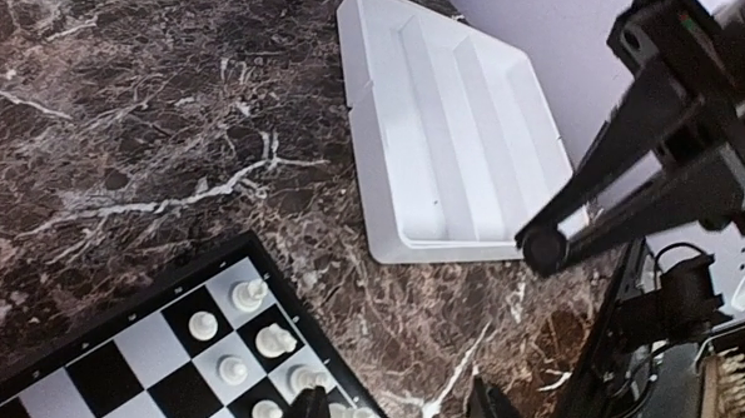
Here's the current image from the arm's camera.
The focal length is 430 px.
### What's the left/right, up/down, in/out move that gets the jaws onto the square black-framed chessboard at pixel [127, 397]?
Left: 138 mm, down: 87 mm and forward: 49 mm.

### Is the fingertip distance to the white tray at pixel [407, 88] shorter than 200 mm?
No.

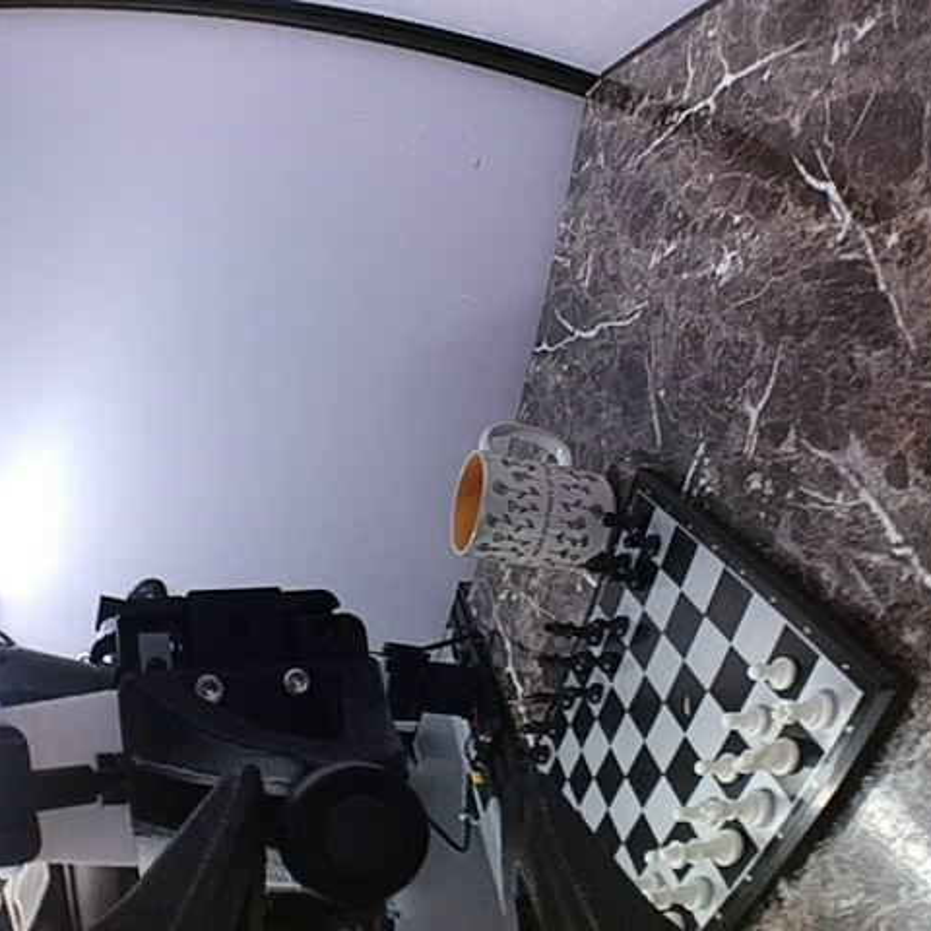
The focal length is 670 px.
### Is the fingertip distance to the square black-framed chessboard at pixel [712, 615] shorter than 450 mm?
Yes.

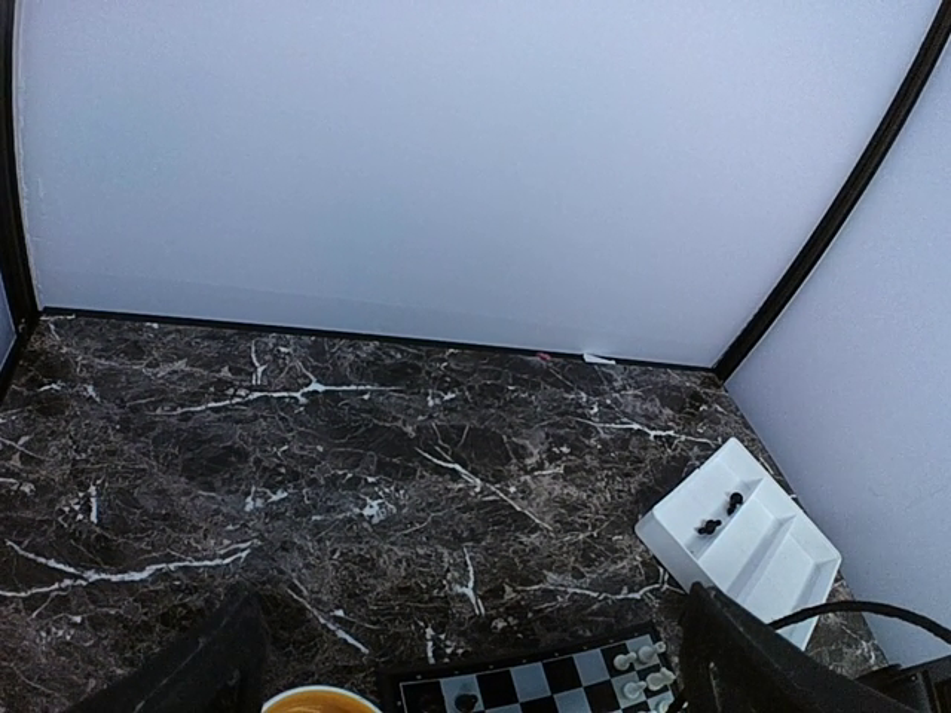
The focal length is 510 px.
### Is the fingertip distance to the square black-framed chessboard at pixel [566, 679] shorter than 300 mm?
No.

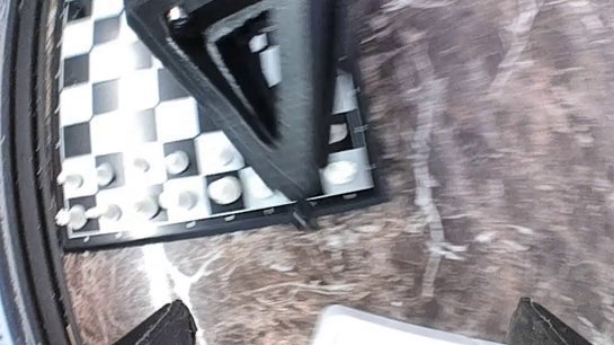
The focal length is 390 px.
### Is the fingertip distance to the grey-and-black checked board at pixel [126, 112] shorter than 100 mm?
No.

